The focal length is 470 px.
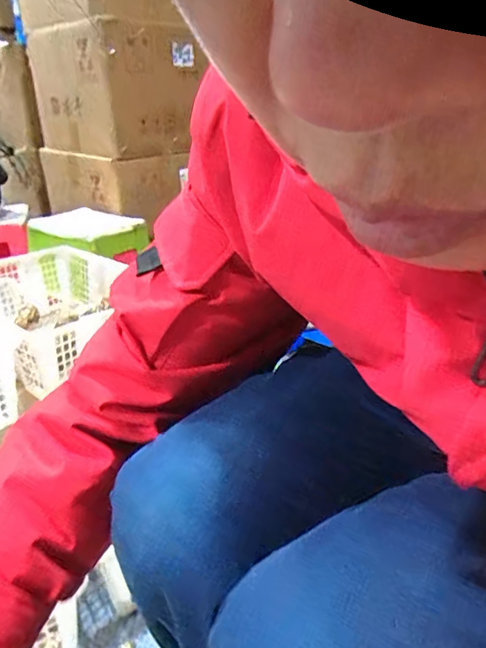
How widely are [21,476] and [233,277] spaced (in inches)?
8.07

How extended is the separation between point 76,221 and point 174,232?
130.2 centimetres

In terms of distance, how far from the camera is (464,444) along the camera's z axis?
186 millimetres

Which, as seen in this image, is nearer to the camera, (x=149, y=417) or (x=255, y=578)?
(x=255, y=578)

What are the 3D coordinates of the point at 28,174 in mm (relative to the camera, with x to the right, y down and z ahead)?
(-756, -525, 1661)

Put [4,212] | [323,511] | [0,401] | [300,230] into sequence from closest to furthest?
[300,230] → [323,511] → [0,401] → [4,212]

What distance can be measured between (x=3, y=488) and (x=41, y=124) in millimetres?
1575

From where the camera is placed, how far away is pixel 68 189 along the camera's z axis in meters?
1.66

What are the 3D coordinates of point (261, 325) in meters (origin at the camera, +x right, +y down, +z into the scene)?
(0.015, 0.001, 0.374)

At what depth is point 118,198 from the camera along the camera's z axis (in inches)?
56.30

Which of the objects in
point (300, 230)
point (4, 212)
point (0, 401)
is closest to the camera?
point (300, 230)

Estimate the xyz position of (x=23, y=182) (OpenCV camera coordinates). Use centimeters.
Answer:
(-76.8, -49.4, 164.8)

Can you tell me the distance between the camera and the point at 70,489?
0.34 meters

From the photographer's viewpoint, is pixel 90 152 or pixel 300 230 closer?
pixel 300 230

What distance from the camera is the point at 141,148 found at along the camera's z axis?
1448 mm

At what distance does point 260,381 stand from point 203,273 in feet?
0.34

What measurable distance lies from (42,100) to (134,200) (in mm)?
496

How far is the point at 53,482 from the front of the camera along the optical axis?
0.33 meters

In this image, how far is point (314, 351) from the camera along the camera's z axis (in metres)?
0.40

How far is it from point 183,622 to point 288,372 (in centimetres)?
18.1

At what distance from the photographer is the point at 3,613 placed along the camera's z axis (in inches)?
11.68

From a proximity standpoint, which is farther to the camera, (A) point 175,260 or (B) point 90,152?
(B) point 90,152

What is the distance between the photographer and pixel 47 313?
1198 mm
